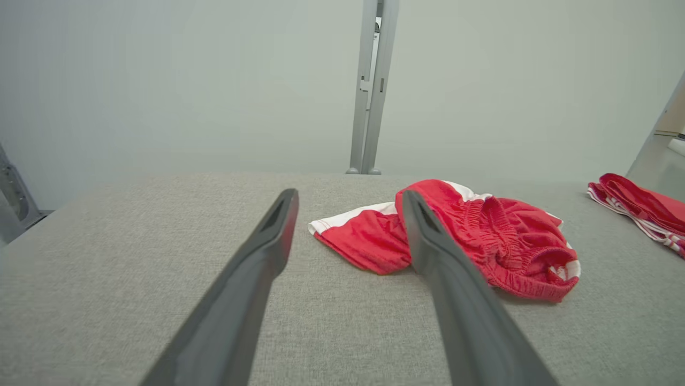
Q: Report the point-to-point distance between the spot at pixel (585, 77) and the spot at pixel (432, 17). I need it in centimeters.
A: 49.6 centimeters
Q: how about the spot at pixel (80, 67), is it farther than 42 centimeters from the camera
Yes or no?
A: Yes
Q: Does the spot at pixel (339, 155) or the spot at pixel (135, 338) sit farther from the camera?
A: The spot at pixel (339, 155)
